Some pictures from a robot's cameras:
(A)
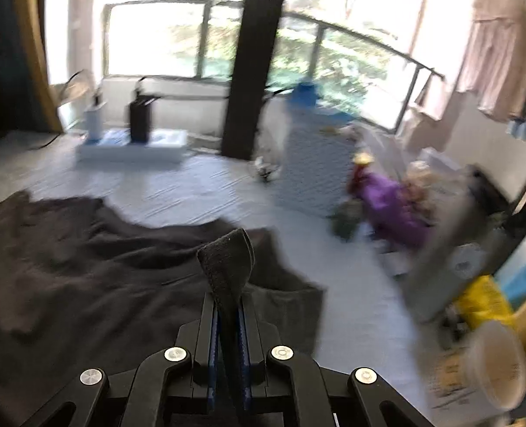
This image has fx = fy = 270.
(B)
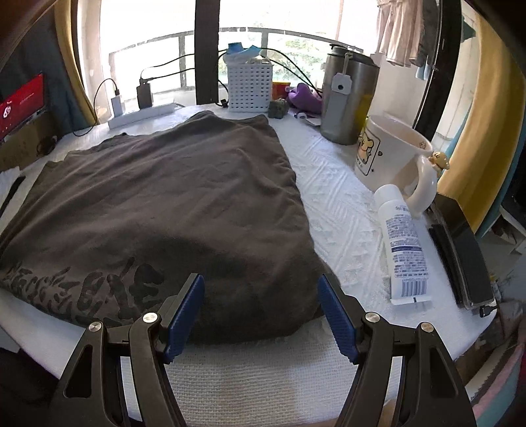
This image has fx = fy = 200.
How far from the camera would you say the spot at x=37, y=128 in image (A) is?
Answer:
roughly 39.2cm
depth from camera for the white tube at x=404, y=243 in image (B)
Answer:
roughly 14.3cm
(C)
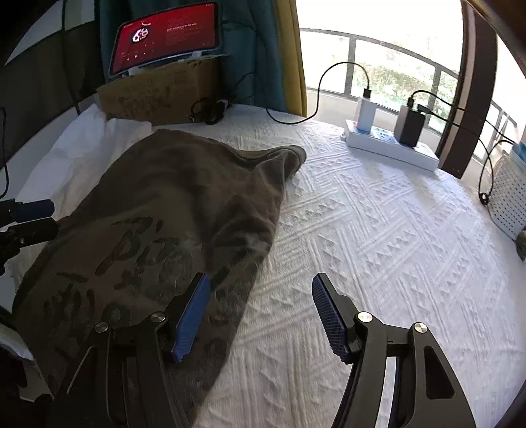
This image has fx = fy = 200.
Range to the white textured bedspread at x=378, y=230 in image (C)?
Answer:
roughly 17.6cm
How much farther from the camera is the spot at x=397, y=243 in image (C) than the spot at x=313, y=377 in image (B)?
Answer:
6.6cm
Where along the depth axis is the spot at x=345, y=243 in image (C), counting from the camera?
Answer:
roughly 16.7cm
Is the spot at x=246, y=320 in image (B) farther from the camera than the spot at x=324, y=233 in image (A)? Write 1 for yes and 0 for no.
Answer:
0
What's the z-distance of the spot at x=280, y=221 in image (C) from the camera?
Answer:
roughly 18.4cm
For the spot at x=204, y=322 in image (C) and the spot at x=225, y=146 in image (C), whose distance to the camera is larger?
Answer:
the spot at x=225, y=146 in image (C)
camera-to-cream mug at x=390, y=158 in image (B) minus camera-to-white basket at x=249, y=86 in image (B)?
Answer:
roughly -16.7cm
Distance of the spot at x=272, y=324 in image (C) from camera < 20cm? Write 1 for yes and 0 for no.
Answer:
1
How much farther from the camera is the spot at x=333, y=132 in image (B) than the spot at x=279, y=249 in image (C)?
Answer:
12.5cm
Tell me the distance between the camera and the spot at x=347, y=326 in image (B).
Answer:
roughly 7.0cm
